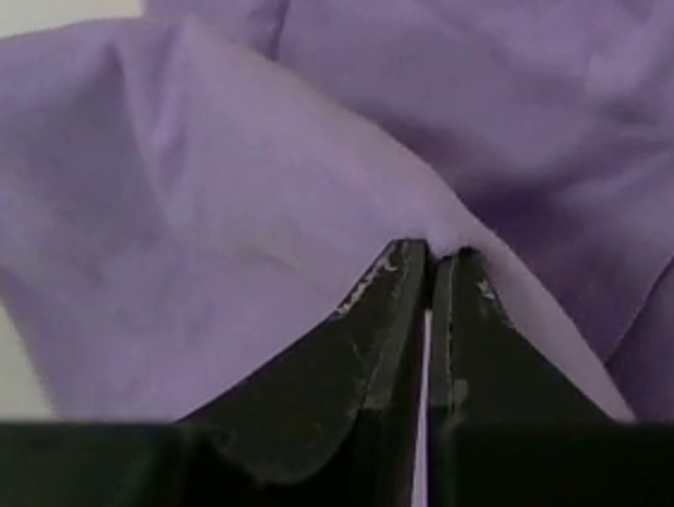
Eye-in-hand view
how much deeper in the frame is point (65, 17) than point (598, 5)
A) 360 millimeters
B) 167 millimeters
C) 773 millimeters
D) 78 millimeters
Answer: B
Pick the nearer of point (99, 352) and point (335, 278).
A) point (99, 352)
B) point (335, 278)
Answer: B
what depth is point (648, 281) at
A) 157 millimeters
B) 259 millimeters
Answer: B
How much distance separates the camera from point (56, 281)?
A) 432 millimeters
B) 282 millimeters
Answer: B
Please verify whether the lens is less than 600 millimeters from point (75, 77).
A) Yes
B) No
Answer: A
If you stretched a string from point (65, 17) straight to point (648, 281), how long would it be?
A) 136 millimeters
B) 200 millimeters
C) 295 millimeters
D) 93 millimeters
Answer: C
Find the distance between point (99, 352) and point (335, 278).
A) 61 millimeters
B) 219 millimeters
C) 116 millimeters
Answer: C
